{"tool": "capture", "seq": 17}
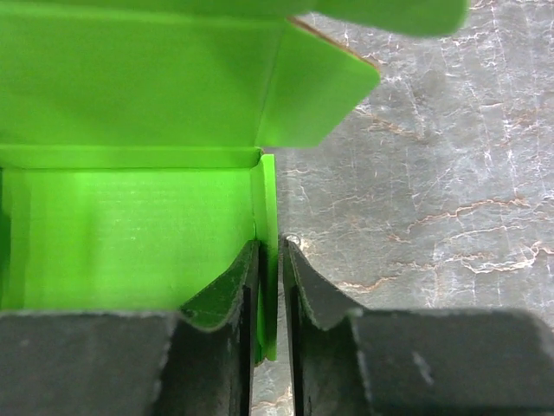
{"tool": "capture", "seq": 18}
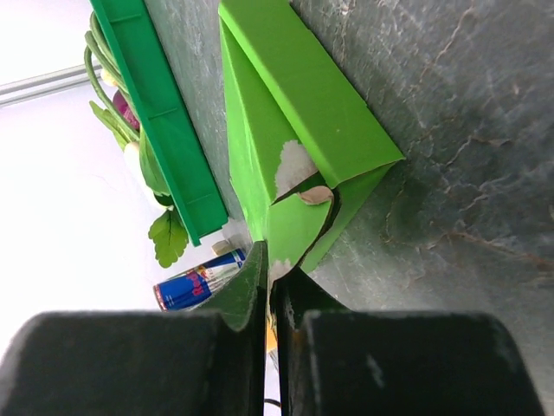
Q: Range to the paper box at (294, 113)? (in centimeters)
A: approx. 9.8 cm
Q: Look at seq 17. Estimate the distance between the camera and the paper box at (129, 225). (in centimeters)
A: approx. 14.6 cm
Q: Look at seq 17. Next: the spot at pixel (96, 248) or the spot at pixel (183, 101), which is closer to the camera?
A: the spot at pixel (183, 101)
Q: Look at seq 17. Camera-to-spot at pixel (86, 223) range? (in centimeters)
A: approx. 14.3 cm
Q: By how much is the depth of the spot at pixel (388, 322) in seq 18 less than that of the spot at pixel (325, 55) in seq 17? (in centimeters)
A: 5.7 cm
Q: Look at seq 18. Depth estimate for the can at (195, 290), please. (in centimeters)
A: approx. 45.6 cm
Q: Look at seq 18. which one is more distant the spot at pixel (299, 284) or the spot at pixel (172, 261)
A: the spot at pixel (172, 261)
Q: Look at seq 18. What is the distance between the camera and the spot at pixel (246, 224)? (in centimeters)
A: approx. 39.5 cm
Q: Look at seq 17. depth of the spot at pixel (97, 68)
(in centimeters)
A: approx. 8.8 cm
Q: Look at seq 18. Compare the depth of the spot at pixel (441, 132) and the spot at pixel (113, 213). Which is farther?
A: the spot at pixel (113, 213)
